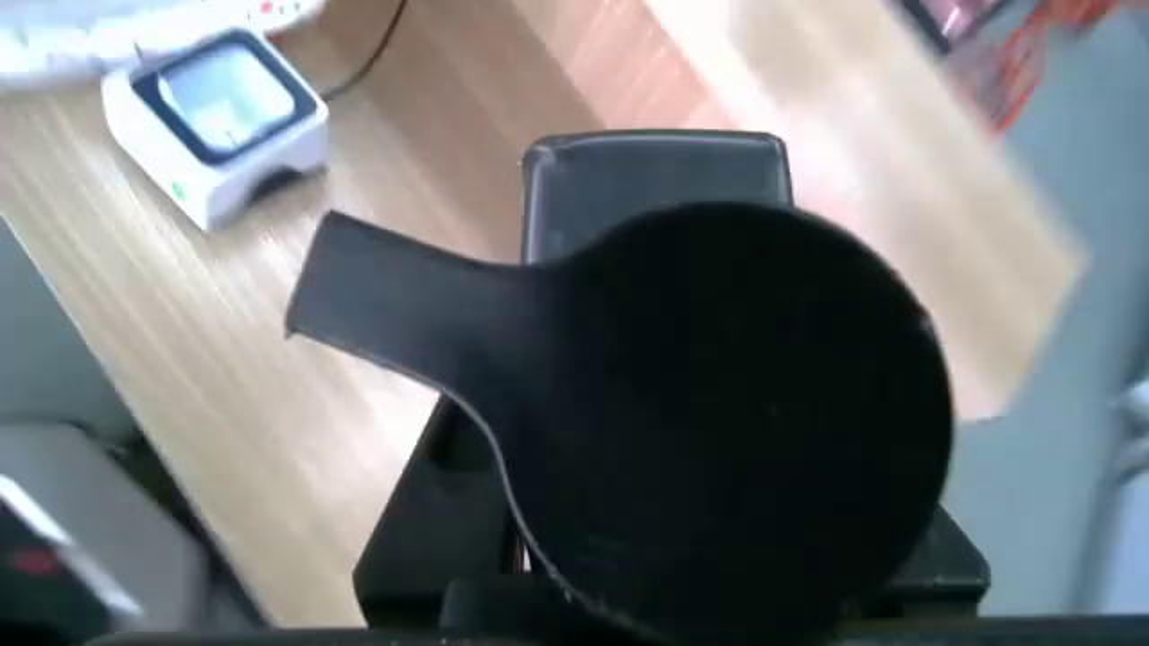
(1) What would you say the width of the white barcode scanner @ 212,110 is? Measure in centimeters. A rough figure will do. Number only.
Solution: 12
